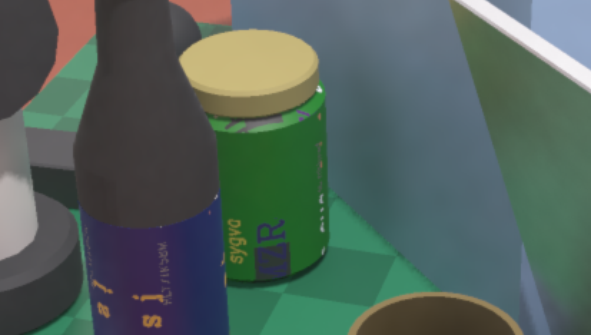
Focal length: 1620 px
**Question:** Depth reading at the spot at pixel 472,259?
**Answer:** 77.9 cm

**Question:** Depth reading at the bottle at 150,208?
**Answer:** 66.1 cm

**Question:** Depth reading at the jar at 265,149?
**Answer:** 78.3 cm

